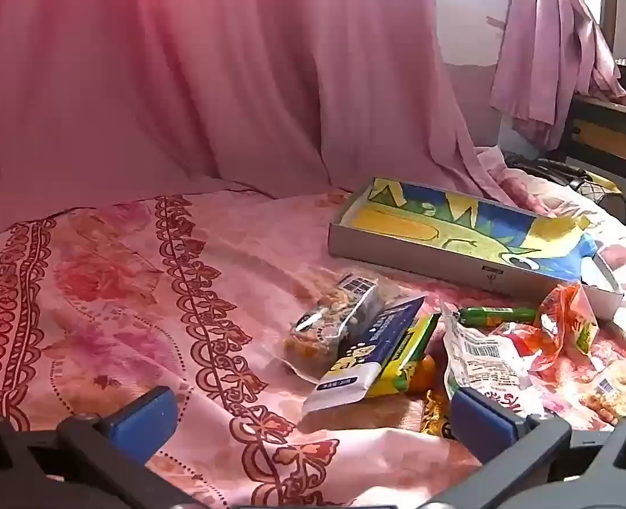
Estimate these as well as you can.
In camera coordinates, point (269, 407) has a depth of 25.6 centimetres.
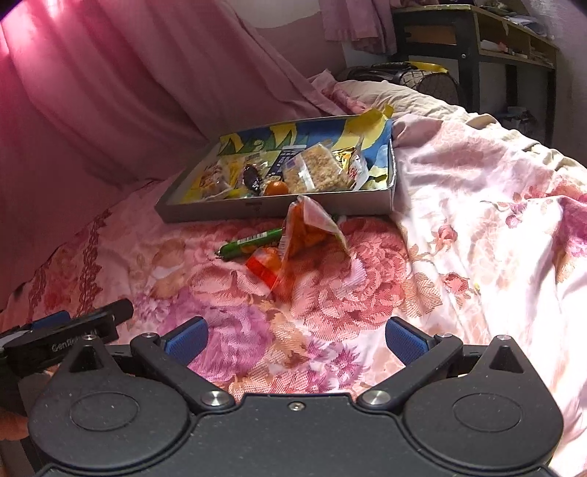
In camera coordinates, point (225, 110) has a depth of 63.4 centimetres.
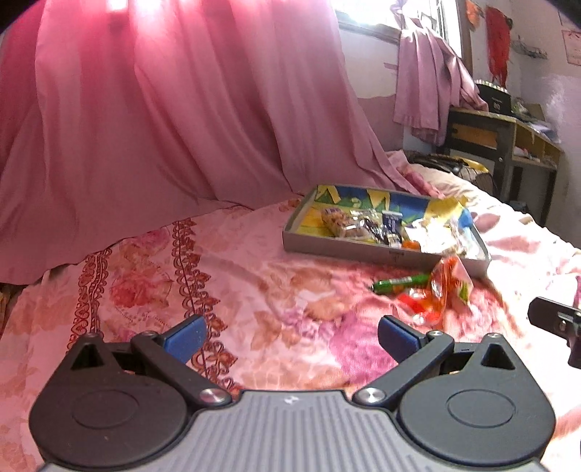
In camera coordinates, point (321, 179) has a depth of 75.5 centimetres.
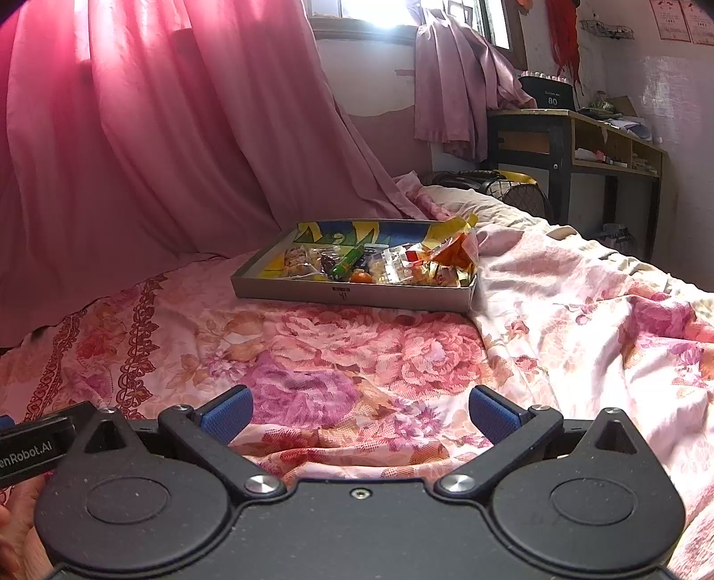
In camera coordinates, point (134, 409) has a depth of 28.2 centimetres.
